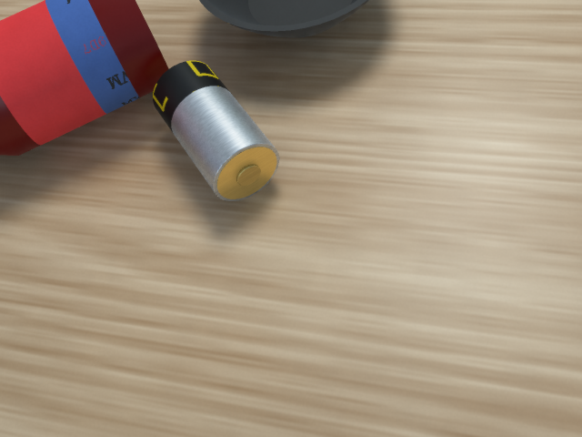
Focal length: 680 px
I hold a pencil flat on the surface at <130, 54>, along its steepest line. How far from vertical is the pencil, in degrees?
approximately 23 deg
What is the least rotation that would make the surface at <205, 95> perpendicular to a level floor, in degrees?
approximately 78 deg
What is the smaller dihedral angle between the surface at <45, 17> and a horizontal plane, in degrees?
approximately 5 deg
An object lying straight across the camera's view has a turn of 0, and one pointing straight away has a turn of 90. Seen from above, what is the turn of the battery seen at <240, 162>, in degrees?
approximately 58 deg
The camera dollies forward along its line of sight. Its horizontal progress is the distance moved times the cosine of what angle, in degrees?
approximately 57 deg
